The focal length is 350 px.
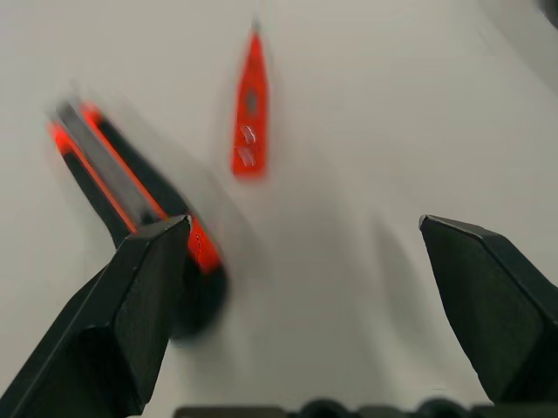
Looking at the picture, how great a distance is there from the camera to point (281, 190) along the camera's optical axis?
165 millimetres

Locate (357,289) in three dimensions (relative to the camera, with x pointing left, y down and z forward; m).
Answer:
(-0.032, 0.034, 0.145)

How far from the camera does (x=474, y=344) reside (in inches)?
3.03

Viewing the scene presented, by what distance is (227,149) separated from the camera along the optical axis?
6.87 inches

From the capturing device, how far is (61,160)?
0.17 metres

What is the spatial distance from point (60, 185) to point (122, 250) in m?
0.12

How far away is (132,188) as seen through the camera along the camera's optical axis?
0.522 feet

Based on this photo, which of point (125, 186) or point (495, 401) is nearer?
point (495, 401)

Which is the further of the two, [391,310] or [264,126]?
[264,126]

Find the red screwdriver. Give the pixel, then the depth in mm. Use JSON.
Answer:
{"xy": [248, 104], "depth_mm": 180}

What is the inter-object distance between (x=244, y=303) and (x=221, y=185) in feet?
0.19

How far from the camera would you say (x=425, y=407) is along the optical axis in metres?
0.05

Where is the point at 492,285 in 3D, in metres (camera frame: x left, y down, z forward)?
(-0.044, 0.016, 0.071)

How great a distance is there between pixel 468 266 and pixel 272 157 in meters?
0.11

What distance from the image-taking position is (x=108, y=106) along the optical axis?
0.19 m

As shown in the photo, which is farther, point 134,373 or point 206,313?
point 206,313

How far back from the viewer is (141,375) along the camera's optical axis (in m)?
0.07

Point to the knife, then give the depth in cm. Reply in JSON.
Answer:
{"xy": [131, 191], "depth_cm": 15.8}
